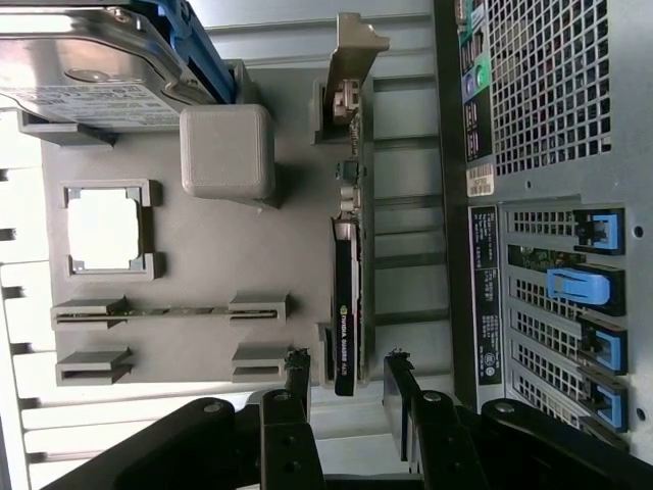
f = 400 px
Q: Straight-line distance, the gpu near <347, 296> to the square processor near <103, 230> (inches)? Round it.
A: 6 in.
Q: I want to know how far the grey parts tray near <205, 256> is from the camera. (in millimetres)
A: 268 mm.
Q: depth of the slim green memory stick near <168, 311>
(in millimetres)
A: 261 mm.
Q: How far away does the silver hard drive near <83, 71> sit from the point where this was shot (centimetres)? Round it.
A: 15 cm.
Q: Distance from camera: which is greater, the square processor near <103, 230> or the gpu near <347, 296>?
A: The square processor.
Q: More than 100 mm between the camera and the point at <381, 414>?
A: Yep.
